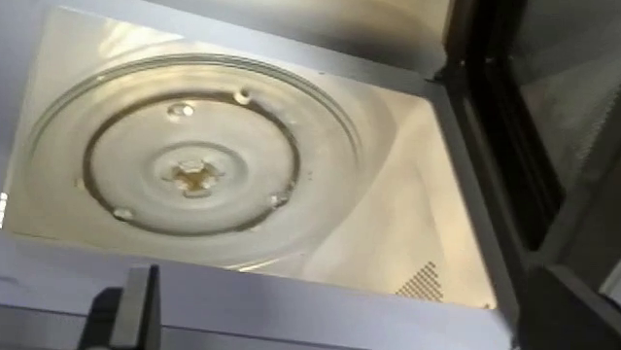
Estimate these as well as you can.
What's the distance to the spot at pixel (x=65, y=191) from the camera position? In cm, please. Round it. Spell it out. fifty-three centimetres
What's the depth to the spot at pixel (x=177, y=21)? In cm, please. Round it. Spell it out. forty-four centimetres
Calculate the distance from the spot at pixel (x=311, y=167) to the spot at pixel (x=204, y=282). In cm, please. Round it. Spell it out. twenty-three centimetres
